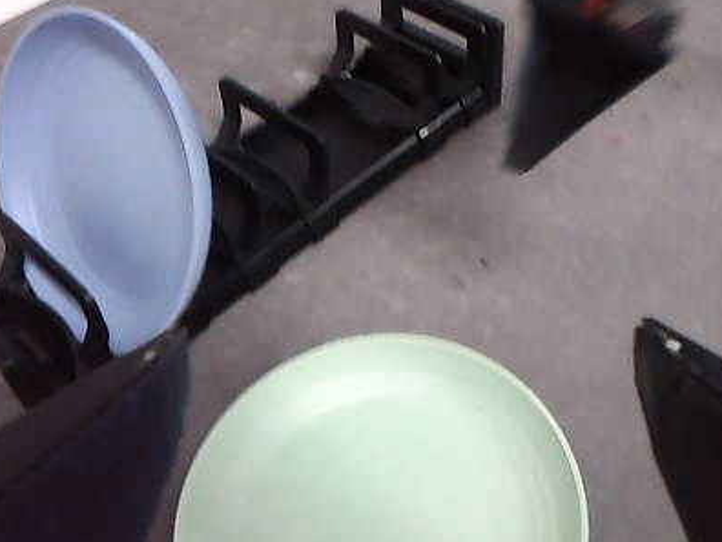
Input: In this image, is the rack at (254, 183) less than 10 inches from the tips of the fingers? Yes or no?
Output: no
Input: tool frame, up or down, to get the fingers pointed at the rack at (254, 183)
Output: down
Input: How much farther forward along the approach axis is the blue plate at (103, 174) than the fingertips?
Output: around 13.9 inches
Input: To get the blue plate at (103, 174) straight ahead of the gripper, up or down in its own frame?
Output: down
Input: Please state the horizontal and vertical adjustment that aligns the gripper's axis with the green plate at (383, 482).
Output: left: 0.6 inches, then down: 9.0 inches
